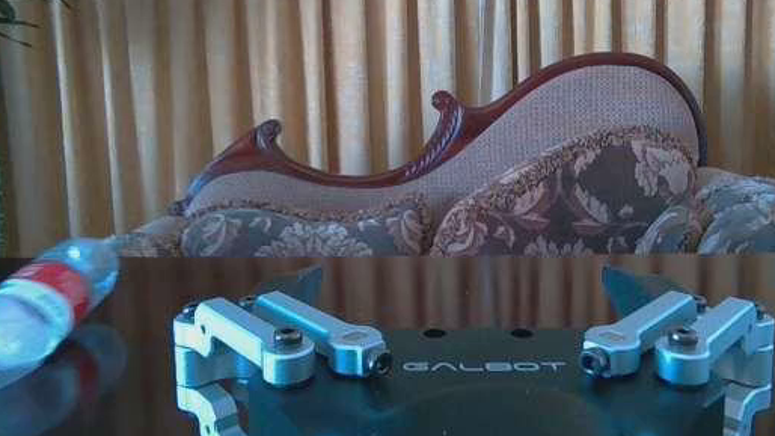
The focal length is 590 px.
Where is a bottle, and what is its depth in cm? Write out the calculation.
Position in the image: (27, 305)
Edges: (6, 278), (55, 349)
Size in the image = sqrt((55 - 6)**2 + (349 - 278)**2) = 86 px
True size ~ 6.7 cm
Depth = focal length * true size / size in the image = 590 * 6.7 / 86 = 46.0 cm
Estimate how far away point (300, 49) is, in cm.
242.2
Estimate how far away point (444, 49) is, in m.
2.35
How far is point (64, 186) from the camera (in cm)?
250.5
